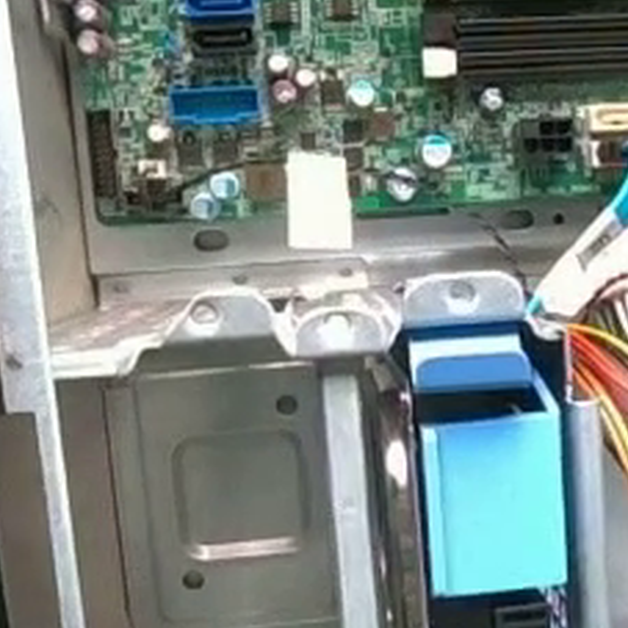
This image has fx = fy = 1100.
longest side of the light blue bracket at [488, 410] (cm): 4.0
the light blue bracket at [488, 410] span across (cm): 2.2
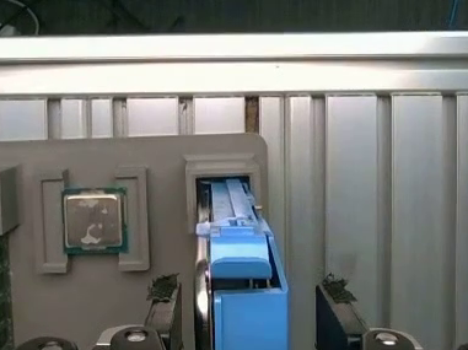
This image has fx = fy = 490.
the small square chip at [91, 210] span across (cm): 3.4
